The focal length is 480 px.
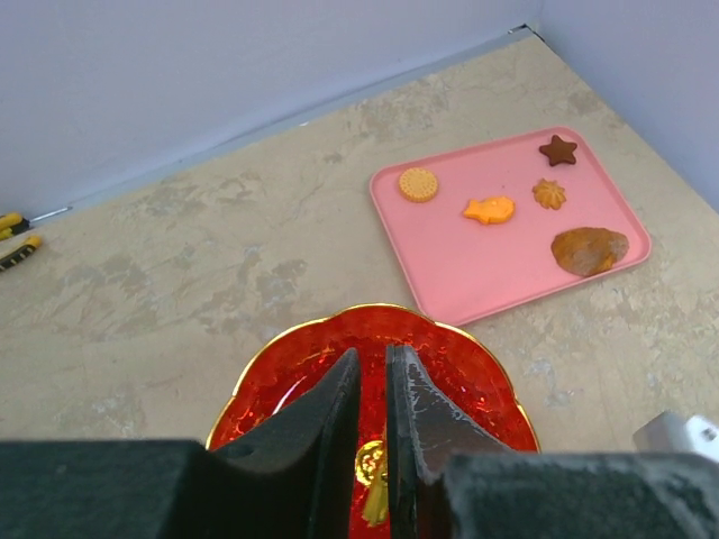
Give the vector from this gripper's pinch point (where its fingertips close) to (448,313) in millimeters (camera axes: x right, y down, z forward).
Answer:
(92, 22, 373)

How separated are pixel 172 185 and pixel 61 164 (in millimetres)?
112

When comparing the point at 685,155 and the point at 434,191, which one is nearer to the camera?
the point at 434,191

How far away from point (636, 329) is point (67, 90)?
65.0 cm

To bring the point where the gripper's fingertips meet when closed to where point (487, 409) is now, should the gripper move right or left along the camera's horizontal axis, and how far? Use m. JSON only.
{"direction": "right", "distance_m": 0.056}

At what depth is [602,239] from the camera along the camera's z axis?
0.56 m

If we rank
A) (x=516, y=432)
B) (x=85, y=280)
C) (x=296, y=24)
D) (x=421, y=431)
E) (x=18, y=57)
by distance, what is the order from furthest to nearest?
(x=296, y=24) → (x=85, y=280) → (x=18, y=57) → (x=516, y=432) → (x=421, y=431)

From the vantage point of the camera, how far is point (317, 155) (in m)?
0.62

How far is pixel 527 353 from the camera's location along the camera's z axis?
50.5 centimetres

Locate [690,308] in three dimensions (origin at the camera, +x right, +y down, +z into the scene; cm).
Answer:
(39.1, 4.6, 53.2)

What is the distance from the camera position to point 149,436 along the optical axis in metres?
0.47

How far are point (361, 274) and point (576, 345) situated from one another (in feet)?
0.82

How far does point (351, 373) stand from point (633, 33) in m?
0.74

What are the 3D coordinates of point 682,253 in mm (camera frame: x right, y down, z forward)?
(405, -21, 565)

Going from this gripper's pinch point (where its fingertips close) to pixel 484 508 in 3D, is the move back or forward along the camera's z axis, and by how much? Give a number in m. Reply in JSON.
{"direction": "back", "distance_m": 0.115}

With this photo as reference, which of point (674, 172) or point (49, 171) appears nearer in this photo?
point (49, 171)

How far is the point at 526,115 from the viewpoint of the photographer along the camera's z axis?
66.0 cm

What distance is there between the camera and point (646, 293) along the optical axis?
539 millimetres

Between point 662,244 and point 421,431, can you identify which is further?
point 662,244

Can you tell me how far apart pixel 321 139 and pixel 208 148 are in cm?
14.3

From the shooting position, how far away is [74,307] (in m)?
0.52

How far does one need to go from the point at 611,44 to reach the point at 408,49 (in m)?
0.30

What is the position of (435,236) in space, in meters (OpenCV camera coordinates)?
(0.090, -0.039, 0.564)

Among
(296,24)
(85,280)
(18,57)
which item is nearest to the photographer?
(18,57)

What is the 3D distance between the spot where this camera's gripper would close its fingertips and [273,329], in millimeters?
380

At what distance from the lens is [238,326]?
51.5cm

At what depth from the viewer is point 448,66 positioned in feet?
2.30
